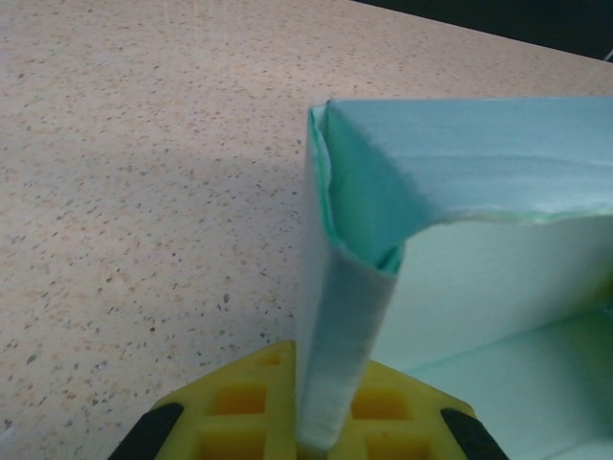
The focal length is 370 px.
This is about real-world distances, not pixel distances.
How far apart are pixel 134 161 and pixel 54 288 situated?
0.098 m

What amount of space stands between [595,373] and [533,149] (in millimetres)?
223

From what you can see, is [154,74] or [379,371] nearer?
[379,371]

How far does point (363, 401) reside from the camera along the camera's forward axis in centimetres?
7.1

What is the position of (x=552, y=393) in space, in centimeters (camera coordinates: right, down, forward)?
(13.7, 9.1, 20.6)

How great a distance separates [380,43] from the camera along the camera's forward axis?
412 mm

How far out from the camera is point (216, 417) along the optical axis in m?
0.061

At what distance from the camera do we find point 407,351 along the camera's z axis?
186mm

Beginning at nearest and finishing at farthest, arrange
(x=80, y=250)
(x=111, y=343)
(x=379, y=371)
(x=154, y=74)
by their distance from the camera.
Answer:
(x=379, y=371) < (x=111, y=343) < (x=80, y=250) < (x=154, y=74)

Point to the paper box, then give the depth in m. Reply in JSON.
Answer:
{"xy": [479, 163], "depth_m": 0.055}

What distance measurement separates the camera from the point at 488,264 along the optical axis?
6.21 inches

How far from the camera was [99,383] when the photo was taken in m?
0.175

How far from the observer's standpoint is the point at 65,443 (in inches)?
6.31

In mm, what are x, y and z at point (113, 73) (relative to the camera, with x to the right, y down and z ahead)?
(-155, -125, 296)

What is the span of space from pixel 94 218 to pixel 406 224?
0.741 feet

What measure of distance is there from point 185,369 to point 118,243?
0.084 metres

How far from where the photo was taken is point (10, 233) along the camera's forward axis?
207 millimetres

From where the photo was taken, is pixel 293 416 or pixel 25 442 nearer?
pixel 293 416
